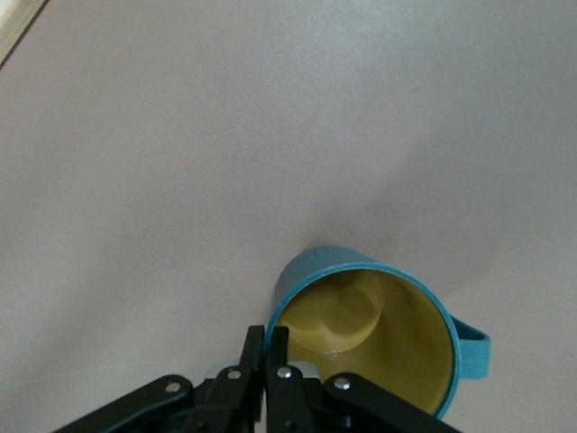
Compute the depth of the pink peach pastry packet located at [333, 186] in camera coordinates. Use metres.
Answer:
Not in view.
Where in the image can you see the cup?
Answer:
[370, 336]
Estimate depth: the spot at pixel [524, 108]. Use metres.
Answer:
0.233
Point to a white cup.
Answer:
Not in view.
